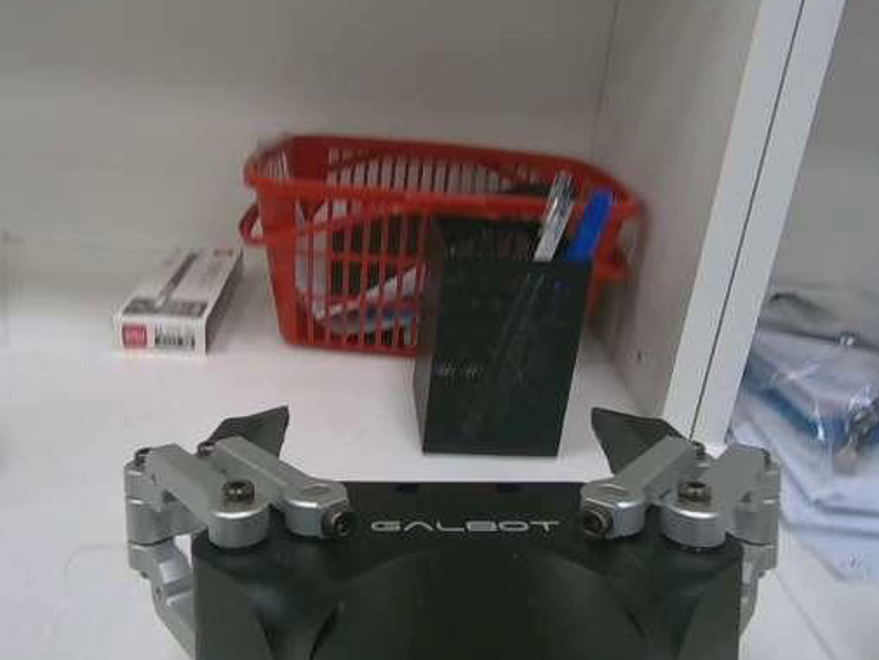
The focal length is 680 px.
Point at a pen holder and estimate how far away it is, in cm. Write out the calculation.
Pixel: (502, 352)
Edge pixels: (486, 455), (514, 223)
Span in pixels = √((514 − 486)² + (455 − 223)²) = 234 px
Real span ≈ 12.6 cm
Depth = focal length × real span ÷ span in pixels = 680 × 12.6 ÷ 234 = 36.6 cm
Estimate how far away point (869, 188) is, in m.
0.573
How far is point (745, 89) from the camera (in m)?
0.317
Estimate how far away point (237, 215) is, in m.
0.585
